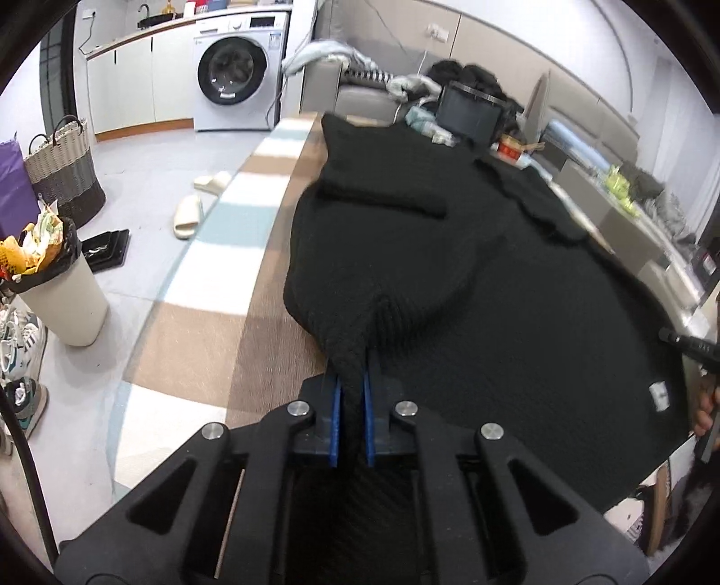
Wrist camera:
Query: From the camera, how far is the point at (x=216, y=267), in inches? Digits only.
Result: 8
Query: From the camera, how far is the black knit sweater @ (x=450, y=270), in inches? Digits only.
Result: 8
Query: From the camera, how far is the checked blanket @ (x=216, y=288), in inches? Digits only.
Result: 7
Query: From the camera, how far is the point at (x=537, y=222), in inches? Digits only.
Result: 13
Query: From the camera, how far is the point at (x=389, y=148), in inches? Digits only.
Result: 14
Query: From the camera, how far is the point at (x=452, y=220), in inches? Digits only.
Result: 11
